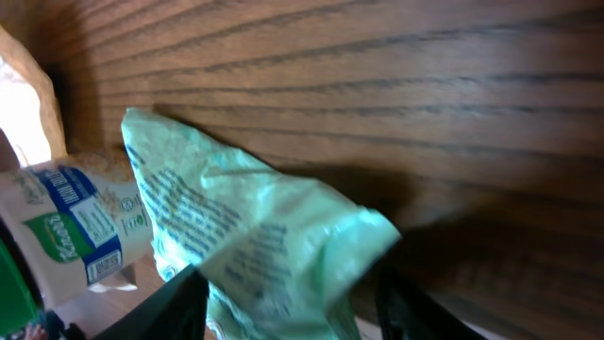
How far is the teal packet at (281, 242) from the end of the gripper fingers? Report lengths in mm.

The fingertips are 18 millimetres from the teal packet at (281, 242).

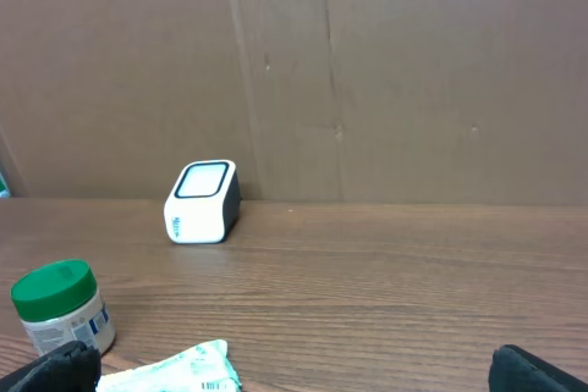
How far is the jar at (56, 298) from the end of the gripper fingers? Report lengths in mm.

The fingertips are 323 millimetres from the jar at (56, 298).

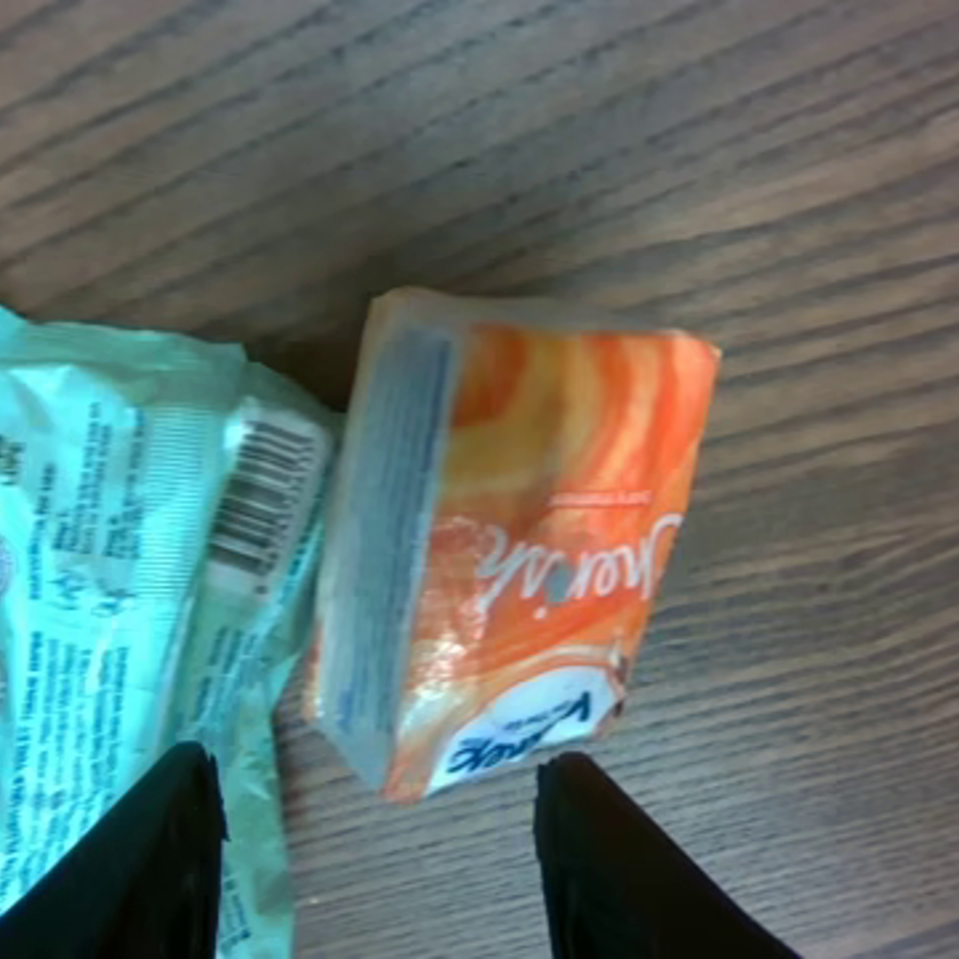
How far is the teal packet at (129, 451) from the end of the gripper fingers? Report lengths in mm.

The fingertips are 74 millimetres from the teal packet at (129, 451).

